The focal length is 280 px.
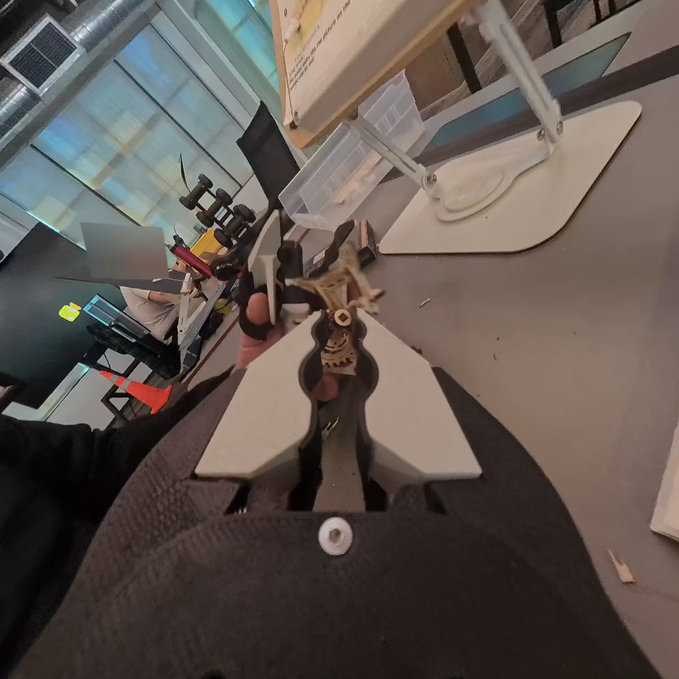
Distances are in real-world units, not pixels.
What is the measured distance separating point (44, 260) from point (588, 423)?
4.095 meters

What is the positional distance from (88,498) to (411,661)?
1.369 feet

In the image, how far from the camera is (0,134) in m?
2.968

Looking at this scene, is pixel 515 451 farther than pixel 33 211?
No

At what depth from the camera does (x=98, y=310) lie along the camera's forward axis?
1.587 metres

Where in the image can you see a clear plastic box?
(349, 176)

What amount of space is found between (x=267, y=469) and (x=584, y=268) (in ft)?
0.755

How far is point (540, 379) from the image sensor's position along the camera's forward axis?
0.168 meters

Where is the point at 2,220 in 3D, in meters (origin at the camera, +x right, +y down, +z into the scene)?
(-4.003, -1.418, 3.385)

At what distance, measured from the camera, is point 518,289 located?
0.212 m

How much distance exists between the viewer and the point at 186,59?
4063 mm

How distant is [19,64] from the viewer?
2806mm

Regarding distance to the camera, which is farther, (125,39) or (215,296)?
(125,39)

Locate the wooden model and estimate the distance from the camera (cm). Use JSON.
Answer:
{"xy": [338, 283], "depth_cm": 16.6}

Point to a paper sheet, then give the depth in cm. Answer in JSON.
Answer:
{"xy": [668, 495], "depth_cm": 11.2}

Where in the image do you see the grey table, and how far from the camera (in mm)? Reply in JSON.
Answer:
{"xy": [551, 330], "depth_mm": 180}

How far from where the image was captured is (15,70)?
2.798 m

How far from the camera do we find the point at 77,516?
0.299m

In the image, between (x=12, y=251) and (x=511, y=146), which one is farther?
(x=12, y=251)

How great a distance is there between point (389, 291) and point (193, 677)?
31.4 centimetres

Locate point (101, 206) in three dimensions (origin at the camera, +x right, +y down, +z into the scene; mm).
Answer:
(-3374, -1881, 4035)
